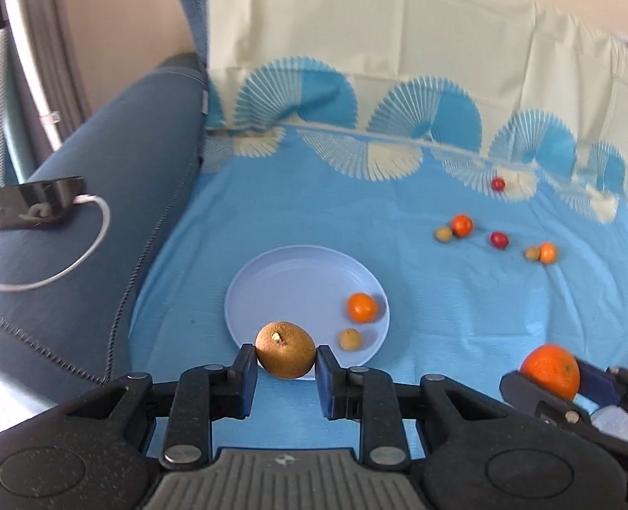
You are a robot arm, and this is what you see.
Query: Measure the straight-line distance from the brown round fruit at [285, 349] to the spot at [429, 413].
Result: About 6.5 cm.
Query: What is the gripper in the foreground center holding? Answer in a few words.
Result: A round brown fruit.
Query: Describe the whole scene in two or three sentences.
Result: A black gripper is working over a blue and cream cloth with a shell-like fan pattern, where a pale plate and several small round fruits are laid out. On the left is a dark blue padded surface, like the arm of a sofa, with a dark device and a white cable on it. Part of another black gripper with an orange fruit shows at the right.
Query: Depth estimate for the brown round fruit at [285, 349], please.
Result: Its depth is about 13.2 cm.
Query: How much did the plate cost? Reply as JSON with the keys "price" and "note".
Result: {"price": null, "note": "The photo doesn't show what the plate cost, so I can't tell."}
